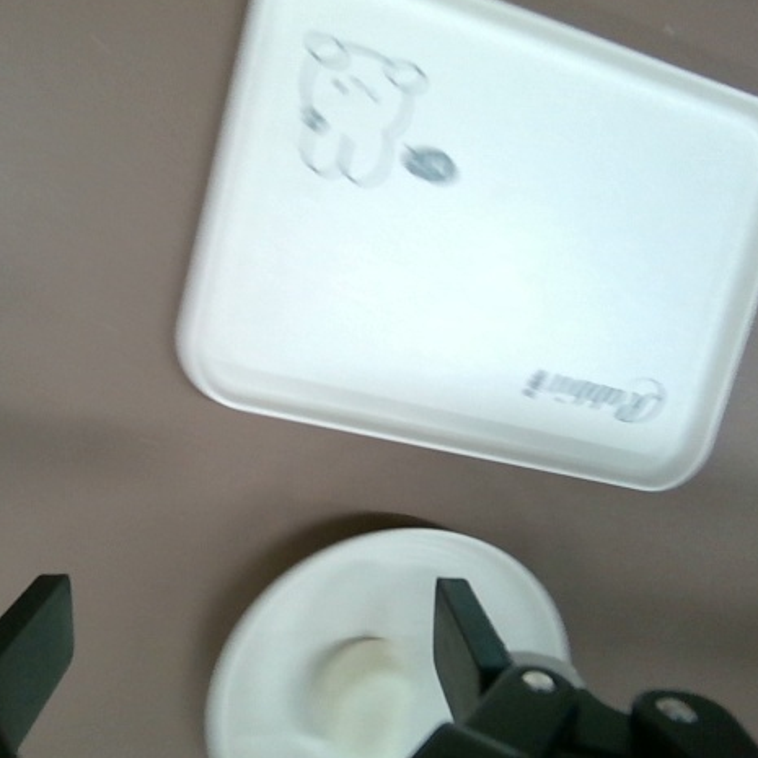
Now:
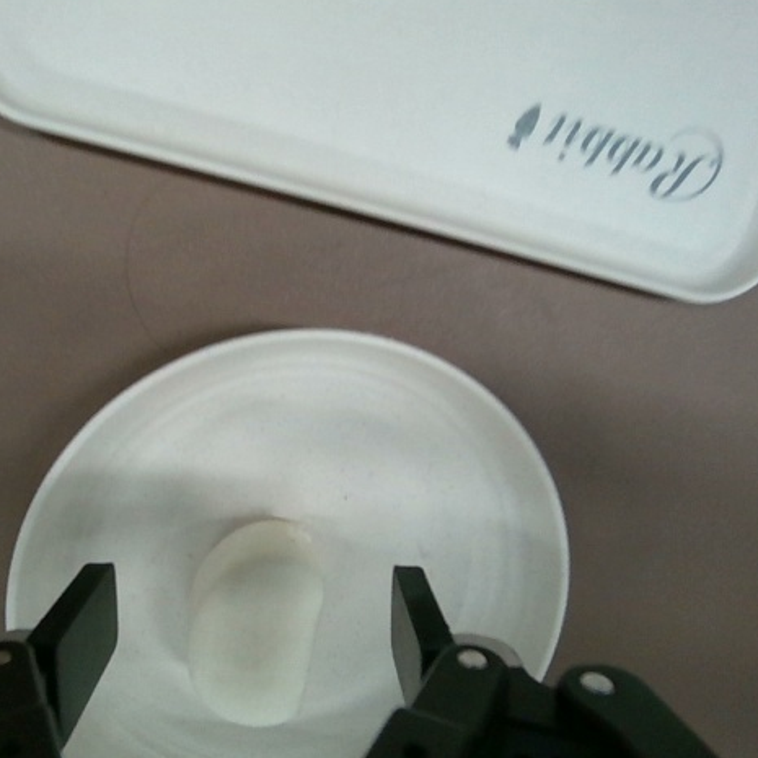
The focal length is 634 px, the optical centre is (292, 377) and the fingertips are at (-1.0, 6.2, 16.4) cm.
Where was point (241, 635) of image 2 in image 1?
[361, 721]
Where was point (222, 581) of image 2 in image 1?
[345, 684]
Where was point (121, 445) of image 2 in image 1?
[280, 600]
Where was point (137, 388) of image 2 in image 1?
[297, 568]
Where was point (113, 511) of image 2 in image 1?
[271, 640]
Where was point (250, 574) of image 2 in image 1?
[362, 678]
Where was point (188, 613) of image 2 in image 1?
[323, 706]
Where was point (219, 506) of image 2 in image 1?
[336, 631]
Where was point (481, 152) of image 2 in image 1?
[506, 401]
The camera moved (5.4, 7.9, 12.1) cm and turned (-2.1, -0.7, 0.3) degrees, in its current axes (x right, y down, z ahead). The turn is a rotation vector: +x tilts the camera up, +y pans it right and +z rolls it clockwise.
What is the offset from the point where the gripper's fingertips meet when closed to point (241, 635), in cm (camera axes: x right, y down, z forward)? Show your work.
In image 1: (361, 721)
Lens distortion: small
Without the rotation = (361, 721) rotated by (2.1, 0.7, -0.3) degrees = (369, 692)
Parallax in x = 369 - 241 = 128 px
Pixels from centre = 369 - 292 = 77 px
Depth = (focal length · move right - pixels from centre · move ahead) / parallax = (634 · 5.4 - 77 · 12.1) / 128 = (3423.6 - 931.7) / 128 = 2491.9 / 128 = 19.5 cm
Right of the camera = (x - centre x) · depth / focal length = (241 - 292) · 19.5 / 634 = -1.6 cm
Down from the camera = (y - centre y) · depth / focal length = (635 - 377) · 19.5 / 634 = 7.9 cm
Offset = (right, down, depth) - fingertips = (-1.6, 7.9, 19.5) - (-1.0, 6.2, 16.4) = (-0.6, 1.7, 3.1) cm
Between the fingers? no
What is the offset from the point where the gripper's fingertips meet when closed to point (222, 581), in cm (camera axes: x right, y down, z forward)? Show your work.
In image 1: (345, 684)
Lens distortion: small
Without the rotation = (345, 684) rotated by (2.1, 0.7, -0.3) degrees = (353, 656)
Parallax in x = 353 - 222 = 131 px
Pixels from centre = 353 - 292 = 61 px
Depth = (focal length · move right - pixels from centre · move ahead) / parallax = (634 · 5.4 - 61 · 12.1) / 131 = (3423.6 - 738.1) / 131 = 2685.5 / 131 = 20.5 cm
Right of the camera = (x - centre x) · depth / focal length = (222 - 292) · 20.5 / 634 = -2.3 cm
Down from the camera = (y - centre y) · depth / focal length = (581 - 377) · 20.5 / 634 = 6.6 cm
Offset = (right, down, depth) - fingertips = (-2.3, 6.6, 20.5) - (-1.0, 6.2, 16.4) = (-1.3, 0.4, 4.1) cm
Between the fingers? no
